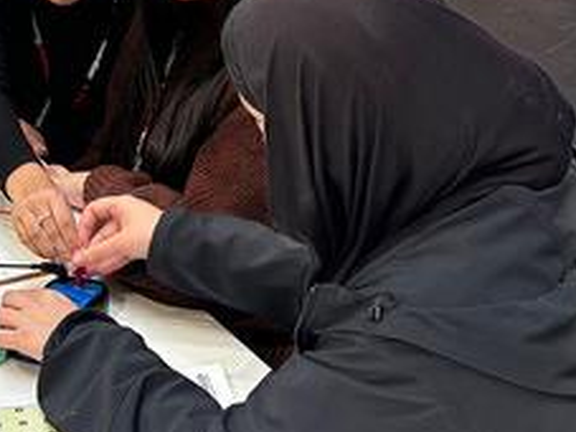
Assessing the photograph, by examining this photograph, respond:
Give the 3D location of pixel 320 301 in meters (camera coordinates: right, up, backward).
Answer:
(0.03, -0.07, -1.36)

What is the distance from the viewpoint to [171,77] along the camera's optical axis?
85.4 inches

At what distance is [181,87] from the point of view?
2135mm

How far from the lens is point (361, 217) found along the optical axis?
138 centimetres

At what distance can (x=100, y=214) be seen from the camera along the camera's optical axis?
185cm

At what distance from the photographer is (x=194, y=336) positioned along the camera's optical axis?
1.79 m

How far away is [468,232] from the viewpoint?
1321mm

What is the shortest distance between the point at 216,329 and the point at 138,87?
54 centimetres

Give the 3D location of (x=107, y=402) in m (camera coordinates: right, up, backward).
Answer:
(-0.17, -0.17, -1.50)

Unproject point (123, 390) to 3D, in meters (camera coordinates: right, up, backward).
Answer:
(-0.15, -0.16, -1.51)

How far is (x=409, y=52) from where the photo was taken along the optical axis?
4.36 ft

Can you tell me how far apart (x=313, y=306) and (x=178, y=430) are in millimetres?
181

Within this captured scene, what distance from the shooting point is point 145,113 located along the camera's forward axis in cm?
223

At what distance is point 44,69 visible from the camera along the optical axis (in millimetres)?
2469

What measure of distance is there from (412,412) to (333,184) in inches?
8.0

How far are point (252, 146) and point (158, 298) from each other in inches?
9.0
